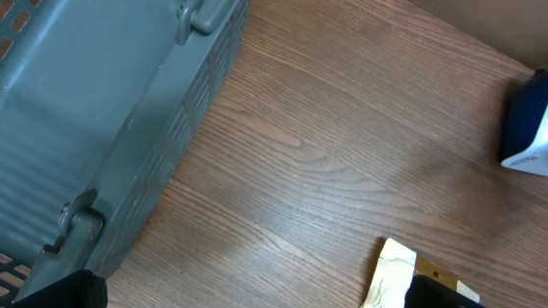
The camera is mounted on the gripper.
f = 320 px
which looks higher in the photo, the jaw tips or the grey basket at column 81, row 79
the grey basket at column 81, row 79
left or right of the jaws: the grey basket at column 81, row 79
left
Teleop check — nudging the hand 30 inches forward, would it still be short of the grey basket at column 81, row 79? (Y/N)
N
